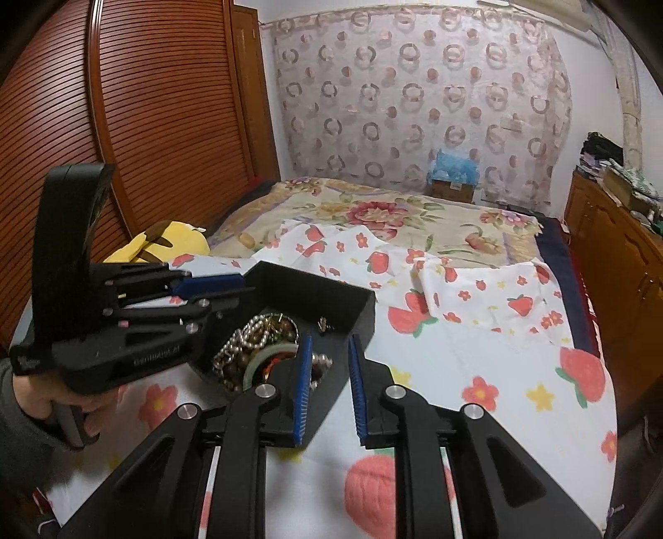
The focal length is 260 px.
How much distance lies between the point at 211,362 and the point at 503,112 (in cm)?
204.0

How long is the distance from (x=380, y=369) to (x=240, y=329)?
171 millimetres

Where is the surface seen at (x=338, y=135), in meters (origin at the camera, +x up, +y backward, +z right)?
(1.165, -1.825, 0.069)

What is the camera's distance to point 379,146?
1.754 meters

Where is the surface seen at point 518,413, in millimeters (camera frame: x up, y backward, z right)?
(-113, -149, 159)

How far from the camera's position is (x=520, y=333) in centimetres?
48.0

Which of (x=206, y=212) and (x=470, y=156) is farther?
(x=470, y=156)

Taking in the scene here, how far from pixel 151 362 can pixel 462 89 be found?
2.024 m

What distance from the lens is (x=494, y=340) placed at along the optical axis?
0.694 ft

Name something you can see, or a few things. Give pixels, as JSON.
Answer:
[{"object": "green bangle", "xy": [266, 356]}]

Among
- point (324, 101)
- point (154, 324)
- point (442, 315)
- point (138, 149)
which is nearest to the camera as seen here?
point (154, 324)

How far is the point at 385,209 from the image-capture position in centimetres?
109.8

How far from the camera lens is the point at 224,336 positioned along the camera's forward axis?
0.771 ft

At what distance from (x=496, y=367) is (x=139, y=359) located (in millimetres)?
262

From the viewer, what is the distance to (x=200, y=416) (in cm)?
6.3

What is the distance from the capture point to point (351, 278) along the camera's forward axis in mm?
700

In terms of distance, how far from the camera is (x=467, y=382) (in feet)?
0.607

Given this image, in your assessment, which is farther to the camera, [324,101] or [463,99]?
[324,101]
